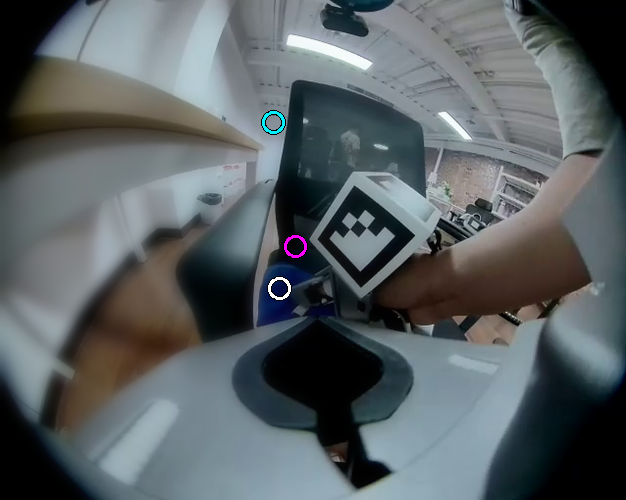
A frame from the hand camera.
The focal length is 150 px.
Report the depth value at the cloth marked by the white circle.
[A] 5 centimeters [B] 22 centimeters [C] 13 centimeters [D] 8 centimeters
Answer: [B] 22 centimeters
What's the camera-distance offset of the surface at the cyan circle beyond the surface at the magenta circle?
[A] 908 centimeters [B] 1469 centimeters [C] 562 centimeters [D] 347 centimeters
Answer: [D] 347 centimeters
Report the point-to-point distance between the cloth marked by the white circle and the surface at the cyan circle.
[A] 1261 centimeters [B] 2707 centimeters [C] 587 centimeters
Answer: [C] 587 centimeters
